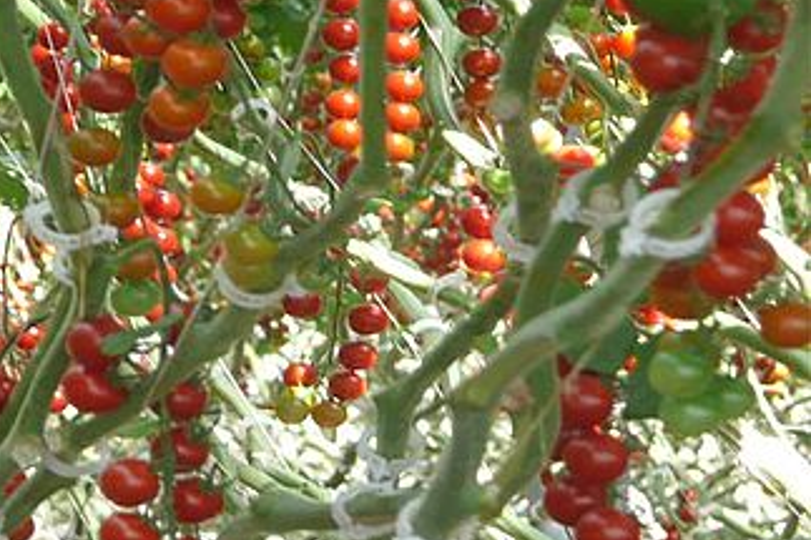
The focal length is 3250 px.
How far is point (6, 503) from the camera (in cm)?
169.3
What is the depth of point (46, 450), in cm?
164.9
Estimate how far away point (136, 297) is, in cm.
160.9
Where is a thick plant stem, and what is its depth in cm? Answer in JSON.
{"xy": [433, 370], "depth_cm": 153.0}
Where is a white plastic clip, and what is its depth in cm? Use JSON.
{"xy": [661, 244], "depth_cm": 119.8}
